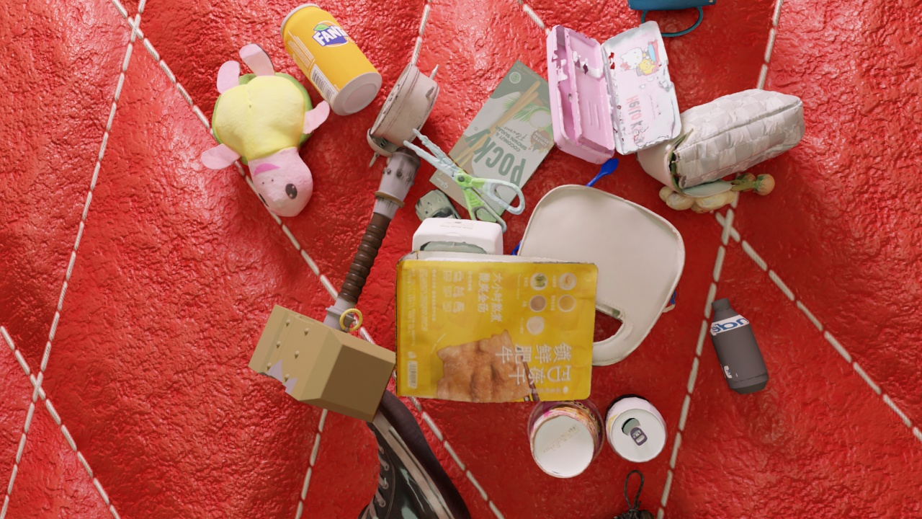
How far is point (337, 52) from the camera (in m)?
0.854
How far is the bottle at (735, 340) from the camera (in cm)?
77.5
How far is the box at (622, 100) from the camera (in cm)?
79.0
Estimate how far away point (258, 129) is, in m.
0.855
